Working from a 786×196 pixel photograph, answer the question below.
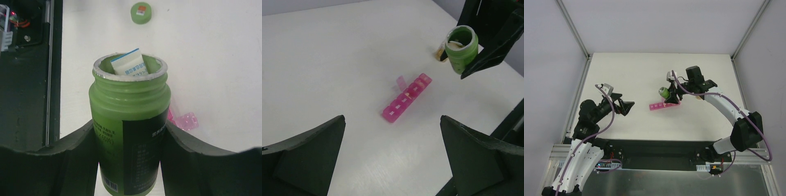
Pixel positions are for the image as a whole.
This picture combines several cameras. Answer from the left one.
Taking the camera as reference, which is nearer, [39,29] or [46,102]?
[46,102]

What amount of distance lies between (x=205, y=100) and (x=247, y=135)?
0.320 feet

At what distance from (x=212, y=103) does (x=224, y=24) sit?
7.35 inches

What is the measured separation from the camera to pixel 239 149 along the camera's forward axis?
0.958ft

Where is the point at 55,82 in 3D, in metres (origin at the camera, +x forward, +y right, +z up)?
(0.375, -0.178, 0.042)

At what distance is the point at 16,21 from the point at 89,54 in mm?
242

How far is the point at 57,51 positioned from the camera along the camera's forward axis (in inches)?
15.56

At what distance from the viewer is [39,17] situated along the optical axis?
0.414m

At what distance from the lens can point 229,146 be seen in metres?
0.295

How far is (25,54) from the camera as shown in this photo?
1.302 feet

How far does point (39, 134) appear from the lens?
1.136ft

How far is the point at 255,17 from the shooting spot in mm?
348

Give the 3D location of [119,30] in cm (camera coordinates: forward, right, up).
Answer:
(38.5, -2.8, 17.0)

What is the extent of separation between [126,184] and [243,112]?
29.5cm

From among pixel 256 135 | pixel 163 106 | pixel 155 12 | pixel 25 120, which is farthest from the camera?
pixel 155 12

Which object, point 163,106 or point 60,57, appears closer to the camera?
point 163,106

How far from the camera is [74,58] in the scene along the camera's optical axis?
1.255 feet

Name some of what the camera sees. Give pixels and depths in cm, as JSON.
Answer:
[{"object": "green bottle cap", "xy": [140, 12], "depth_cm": 36.7}, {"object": "white packet", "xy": [127, 66], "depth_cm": 10.4}]
